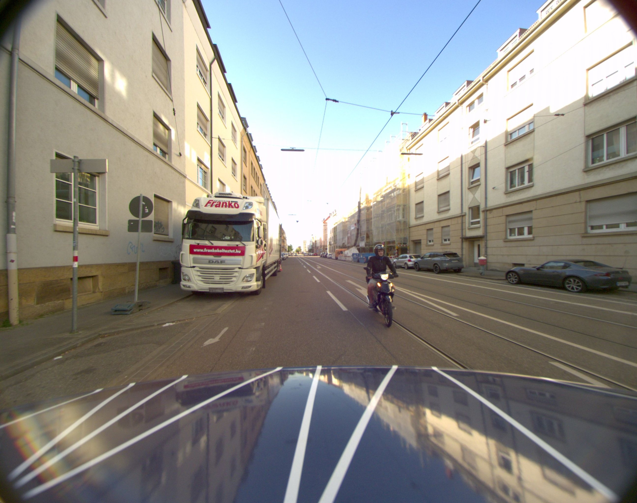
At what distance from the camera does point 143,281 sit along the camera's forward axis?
8.44 metres

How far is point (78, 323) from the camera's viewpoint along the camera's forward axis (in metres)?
5.06

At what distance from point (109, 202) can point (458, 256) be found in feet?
61.8

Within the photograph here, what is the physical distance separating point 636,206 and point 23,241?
803 inches

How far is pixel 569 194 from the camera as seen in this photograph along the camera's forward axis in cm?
1167

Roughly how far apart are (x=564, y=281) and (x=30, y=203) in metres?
16.5

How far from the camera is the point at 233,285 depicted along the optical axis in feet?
23.2

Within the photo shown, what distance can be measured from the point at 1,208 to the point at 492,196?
22.4 metres

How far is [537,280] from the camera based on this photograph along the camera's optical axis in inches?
386

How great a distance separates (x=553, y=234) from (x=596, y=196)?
245 centimetres

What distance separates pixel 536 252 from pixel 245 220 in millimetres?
16498

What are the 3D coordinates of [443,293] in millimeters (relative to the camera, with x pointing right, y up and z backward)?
(4888, -1543, -8839)

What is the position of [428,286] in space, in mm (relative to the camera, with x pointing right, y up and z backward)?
(5082, -1532, -10427)

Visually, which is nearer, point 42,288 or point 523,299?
point 42,288

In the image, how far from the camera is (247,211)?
7.52m

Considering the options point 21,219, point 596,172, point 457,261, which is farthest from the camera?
point 457,261

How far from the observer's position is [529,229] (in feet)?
45.6

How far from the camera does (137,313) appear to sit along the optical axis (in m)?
5.61

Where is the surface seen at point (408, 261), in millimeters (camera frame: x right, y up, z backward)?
(8287, -732, -20997)

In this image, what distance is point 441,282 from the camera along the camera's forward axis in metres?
12.1

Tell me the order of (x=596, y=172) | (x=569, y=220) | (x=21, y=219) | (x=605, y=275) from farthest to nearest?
1. (x=569, y=220)
2. (x=596, y=172)
3. (x=605, y=275)
4. (x=21, y=219)

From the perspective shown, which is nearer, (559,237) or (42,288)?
(42,288)

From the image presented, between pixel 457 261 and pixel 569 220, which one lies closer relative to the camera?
pixel 569 220
